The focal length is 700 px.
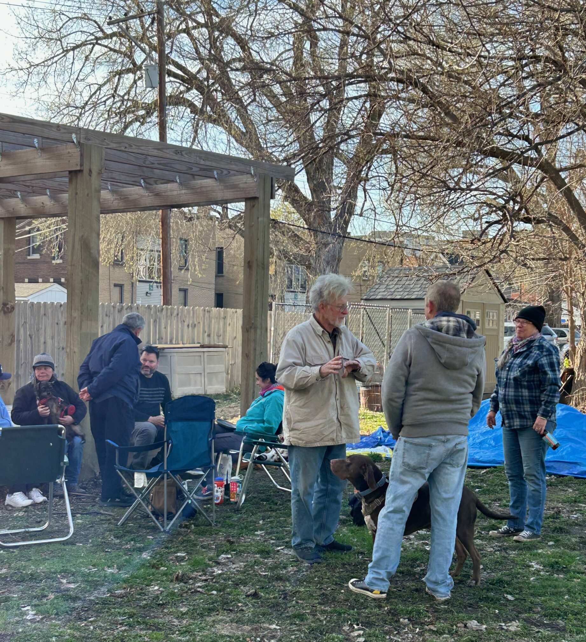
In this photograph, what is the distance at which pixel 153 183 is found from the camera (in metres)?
8.30

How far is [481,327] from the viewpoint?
56.4ft

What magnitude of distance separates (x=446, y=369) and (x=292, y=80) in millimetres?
6853

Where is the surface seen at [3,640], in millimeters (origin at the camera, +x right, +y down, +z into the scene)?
(-1336, 1476, 3234)

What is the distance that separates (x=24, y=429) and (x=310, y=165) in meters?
9.02

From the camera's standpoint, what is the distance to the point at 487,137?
7.55 meters

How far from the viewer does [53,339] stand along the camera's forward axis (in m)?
12.5

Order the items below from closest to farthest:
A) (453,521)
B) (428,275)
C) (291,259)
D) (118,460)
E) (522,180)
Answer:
(453,521)
(118,460)
(522,180)
(428,275)
(291,259)

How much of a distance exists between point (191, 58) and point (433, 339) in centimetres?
859

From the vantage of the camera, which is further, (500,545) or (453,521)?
(500,545)

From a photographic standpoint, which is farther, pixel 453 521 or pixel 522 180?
pixel 522 180

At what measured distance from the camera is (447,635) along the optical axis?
11.1ft

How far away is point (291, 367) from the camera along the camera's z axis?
14.2 feet

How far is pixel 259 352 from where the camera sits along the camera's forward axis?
309 inches

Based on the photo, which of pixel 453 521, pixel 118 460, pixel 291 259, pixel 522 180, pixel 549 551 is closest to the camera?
pixel 453 521

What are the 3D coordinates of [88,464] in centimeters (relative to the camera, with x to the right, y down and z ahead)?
(-198, 139, 678)

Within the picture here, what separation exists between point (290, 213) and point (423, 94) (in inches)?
366

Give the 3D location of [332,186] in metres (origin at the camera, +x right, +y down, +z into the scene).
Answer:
(0.64, -2.15, 11.18)

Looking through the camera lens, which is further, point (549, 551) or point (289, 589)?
point (549, 551)

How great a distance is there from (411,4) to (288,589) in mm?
6912

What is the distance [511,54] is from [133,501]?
6.37 m

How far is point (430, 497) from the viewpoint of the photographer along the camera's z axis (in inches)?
151

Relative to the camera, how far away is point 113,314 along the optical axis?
13.1 metres
